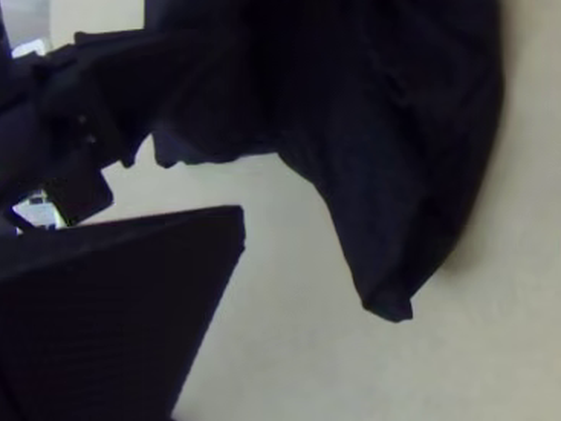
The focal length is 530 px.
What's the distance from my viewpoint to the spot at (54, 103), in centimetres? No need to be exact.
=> 22 centimetres.
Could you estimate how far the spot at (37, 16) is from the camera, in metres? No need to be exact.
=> 1.07 metres.
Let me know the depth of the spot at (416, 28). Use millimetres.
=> 260 millimetres.
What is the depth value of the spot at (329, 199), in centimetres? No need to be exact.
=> 32 centimetres.
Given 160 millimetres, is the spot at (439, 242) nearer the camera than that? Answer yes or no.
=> No.
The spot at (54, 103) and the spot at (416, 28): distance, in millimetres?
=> 188 millimetres.
